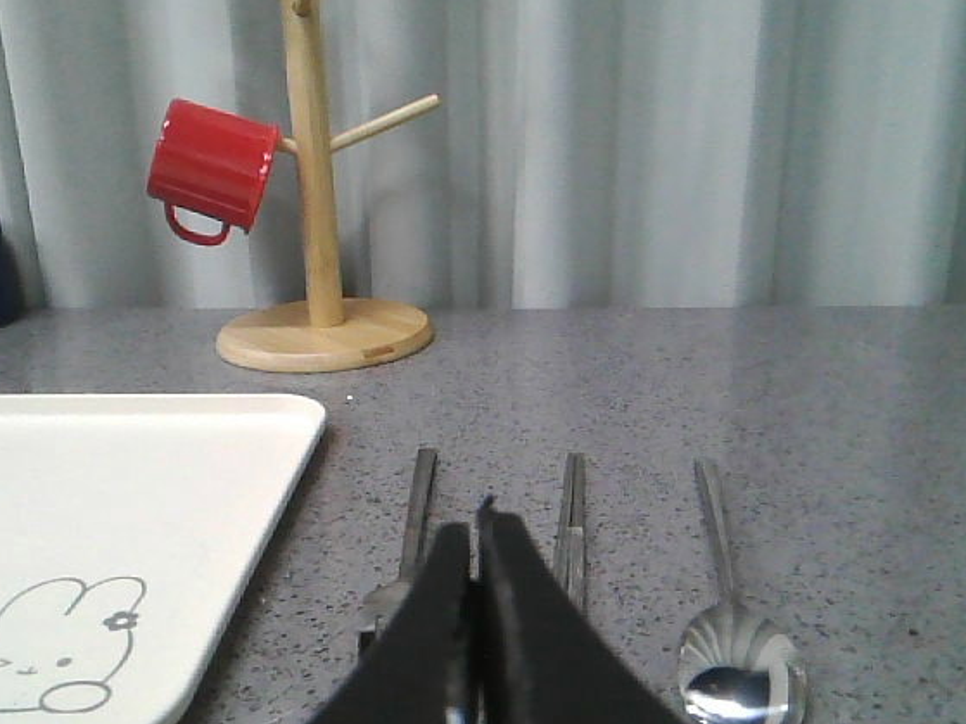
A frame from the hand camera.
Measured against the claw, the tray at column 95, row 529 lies left.
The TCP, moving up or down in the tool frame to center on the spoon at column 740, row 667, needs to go 0.110 metres down.
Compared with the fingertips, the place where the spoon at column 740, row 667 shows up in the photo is lower.
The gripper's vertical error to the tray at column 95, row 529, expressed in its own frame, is 0.124 metres down.
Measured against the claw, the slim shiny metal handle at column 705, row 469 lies right.
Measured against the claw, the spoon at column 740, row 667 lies right.
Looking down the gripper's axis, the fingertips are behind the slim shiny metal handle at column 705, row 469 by 0.256 metres.
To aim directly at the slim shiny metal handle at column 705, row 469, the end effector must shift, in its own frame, down.
